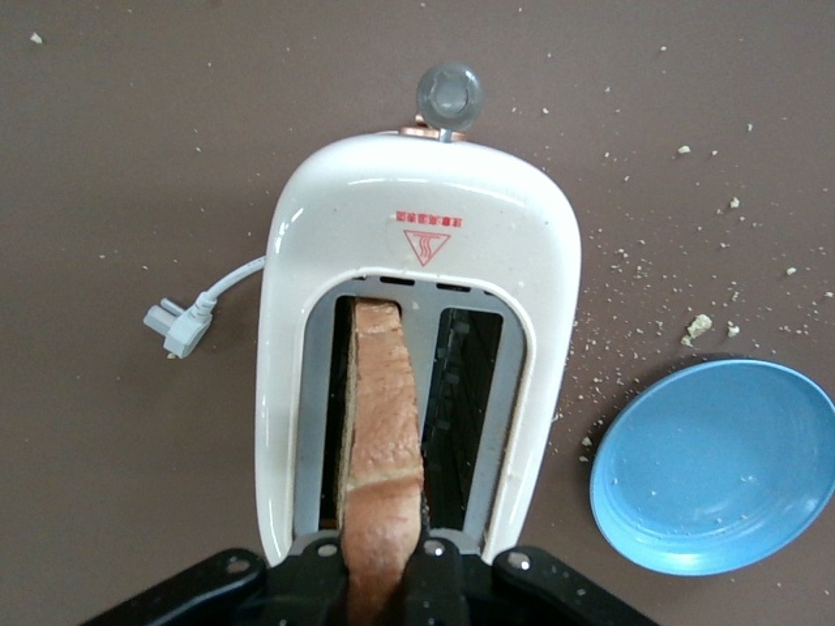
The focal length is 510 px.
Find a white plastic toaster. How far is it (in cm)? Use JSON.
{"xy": [422, 218], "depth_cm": 18.2}
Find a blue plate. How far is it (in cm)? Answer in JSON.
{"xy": [714, 470], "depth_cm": 40.9}
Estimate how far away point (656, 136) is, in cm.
33.0
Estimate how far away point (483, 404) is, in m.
0.21
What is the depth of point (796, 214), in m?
0.35
